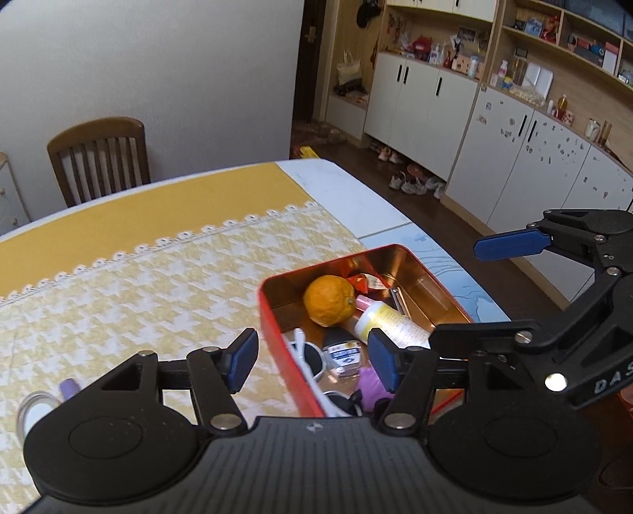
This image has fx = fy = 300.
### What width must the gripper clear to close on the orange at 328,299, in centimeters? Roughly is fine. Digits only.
5

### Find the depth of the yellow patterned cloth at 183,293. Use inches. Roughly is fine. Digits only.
13

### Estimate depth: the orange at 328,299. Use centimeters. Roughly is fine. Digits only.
28

